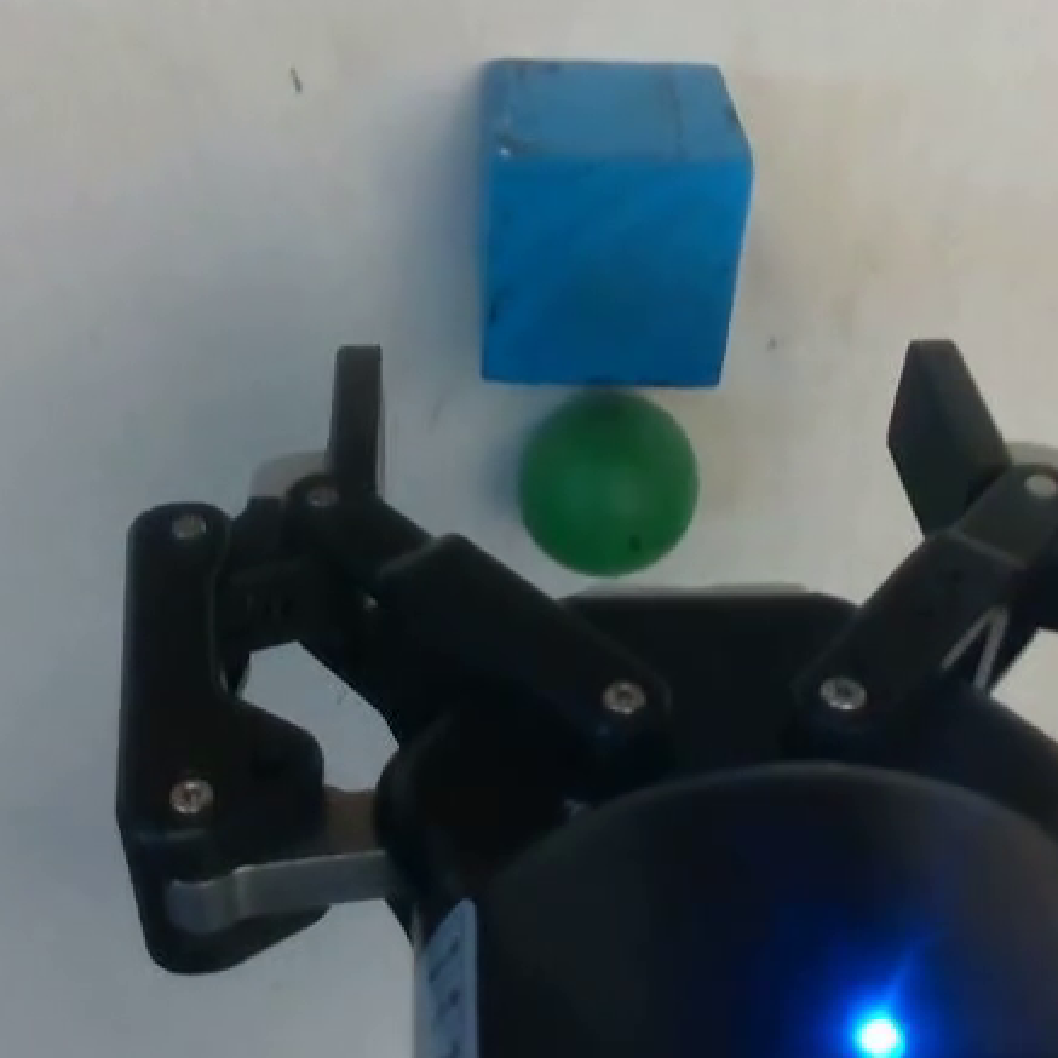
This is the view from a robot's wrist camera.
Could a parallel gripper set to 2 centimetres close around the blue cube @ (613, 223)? No.
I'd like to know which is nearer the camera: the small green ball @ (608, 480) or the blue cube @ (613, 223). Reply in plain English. In this photo, of the small green ball @ (608, 480) and the blue cube @ (613, 223), the one closer to the camera is the blue cube.
